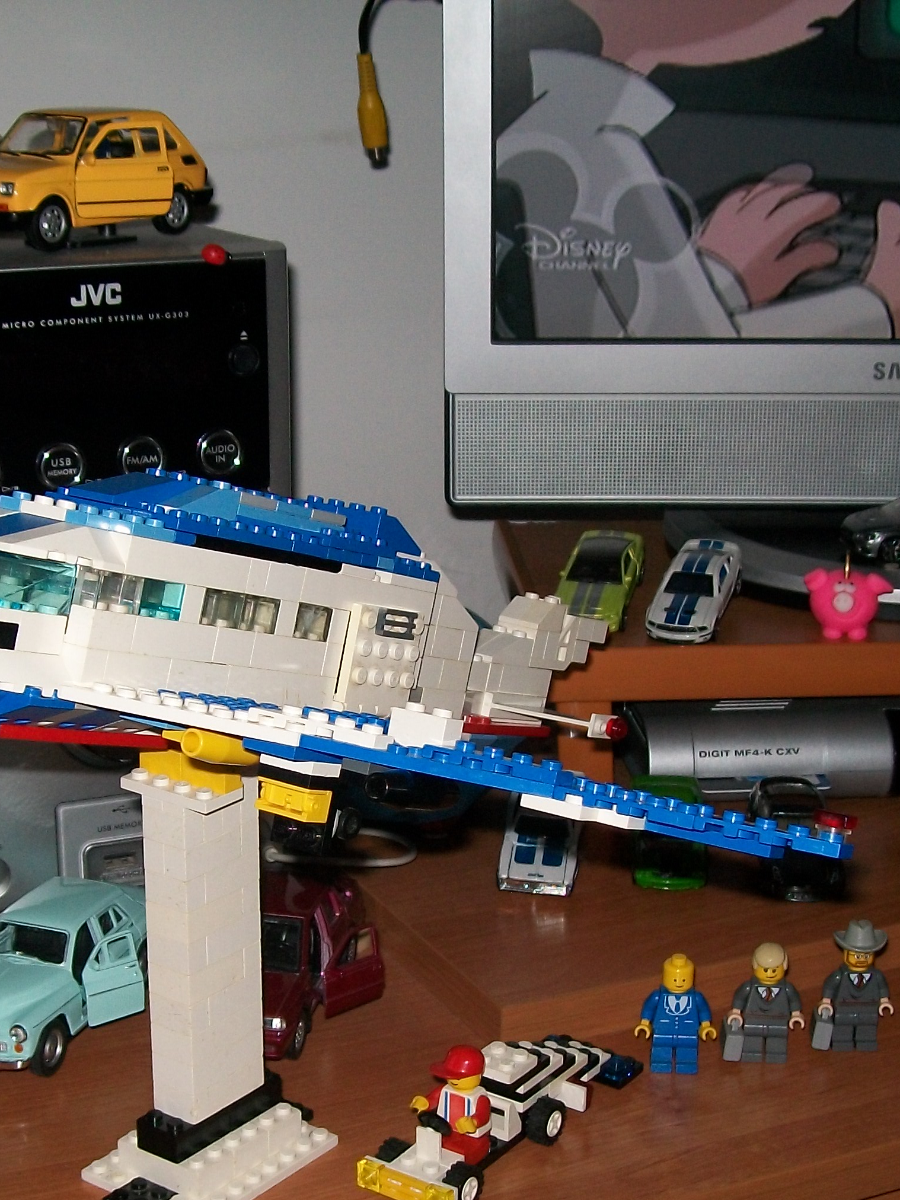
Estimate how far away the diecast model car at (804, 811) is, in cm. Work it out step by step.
Endpoints: (785, 776), (807, 901)
Actual span ≈ 5.2 cm
Apparent span = √((807 − 785)² + (901 − 776)²) = 127 px
Focal length ≈ 2010 px
Depth = focal length × actual span / apparent span = 2010 × 5.2 / 127 = 82.3 cm
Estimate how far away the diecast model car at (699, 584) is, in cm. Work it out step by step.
Endpoints: (720, 540), (671, 641)
Actual span ≈ 4.9 cm
Apparent span = √((720 − 671)² + (641 − 540)²) = 112 px
Depth = focal length × actual span / apparent span = 2010 × 4.9 / 112 = 87.9 cm
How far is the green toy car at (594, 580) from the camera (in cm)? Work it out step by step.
Endpoints: (618, 530), (585, 616)
Actual span ≈ 4.1 cm
Apparent span = √((618 − 585)² + (616 − 530)²) = 92 px
Depth = focal length × actual span / apparent span = 2010 × 4.1 / 92 = 89.6 cm
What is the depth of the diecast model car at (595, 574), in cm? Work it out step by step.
Endpoints: (618, 530), (585, 616)
Actual span ≈ 4.1 cm
Apparent span = √((618 − 585)² + (616 − 530)²) = 92 px
Depth = focal length × actual span / apparent span = 2010 × 4.1 / 92 = 89.6 cm
